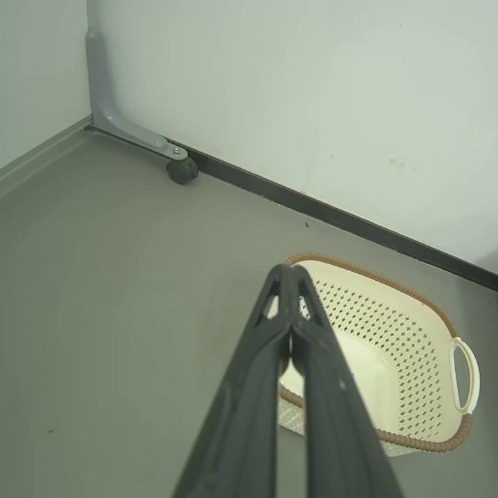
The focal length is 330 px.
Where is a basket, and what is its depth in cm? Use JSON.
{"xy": [400, 341], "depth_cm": 57.2}
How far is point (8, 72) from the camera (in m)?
0.457
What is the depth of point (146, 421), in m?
0.424
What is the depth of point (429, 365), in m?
0.518
